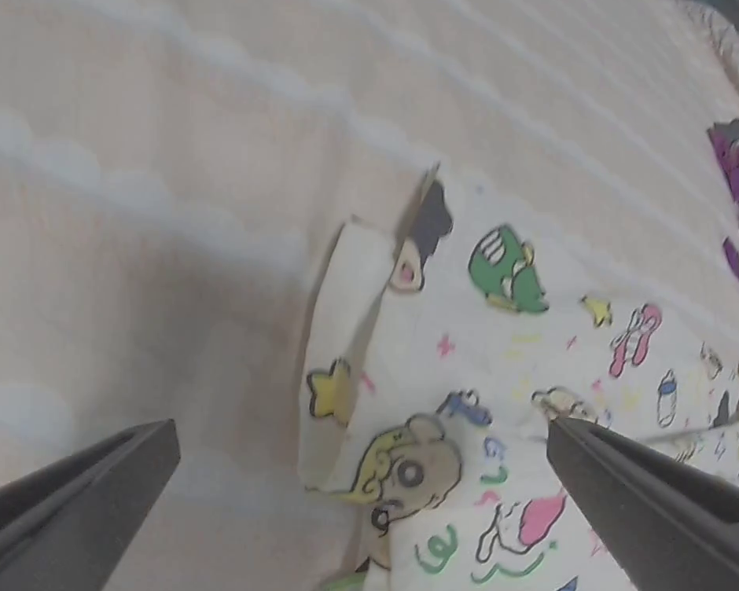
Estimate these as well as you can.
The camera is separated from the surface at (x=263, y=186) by 6in.
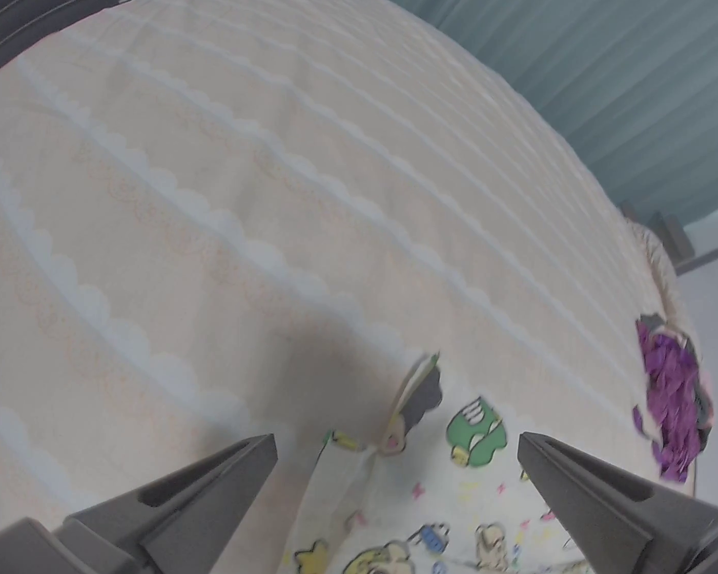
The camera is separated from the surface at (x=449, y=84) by 16in.
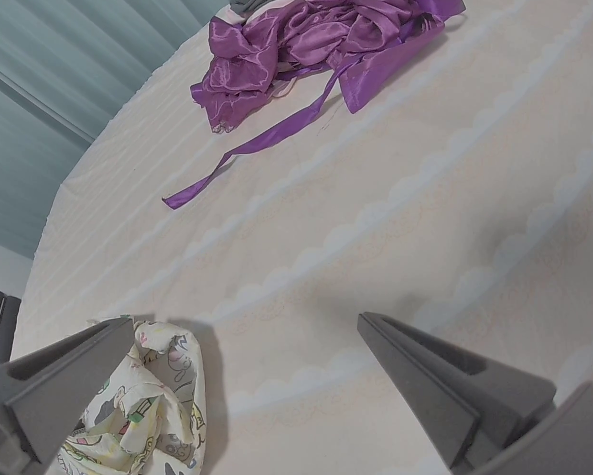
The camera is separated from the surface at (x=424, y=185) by 7in.
